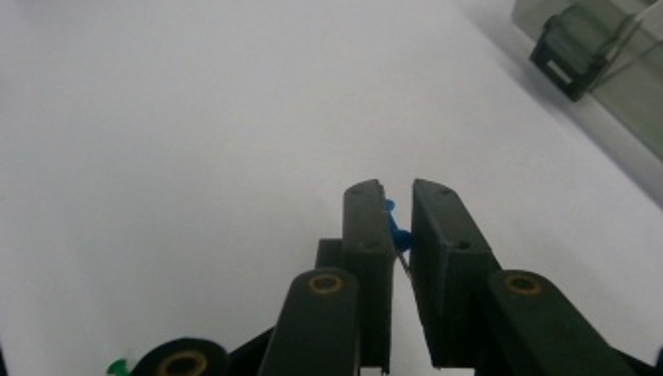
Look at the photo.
From where this photo was taken, how far away is the green pushpin seen at 115,367? I need it in centimeters. Digits only. Write 'none' for anything that's not in the picture.
15.7
Give me the depth of pixel 38,321. I need it in centimeters. Digits only.
16.9
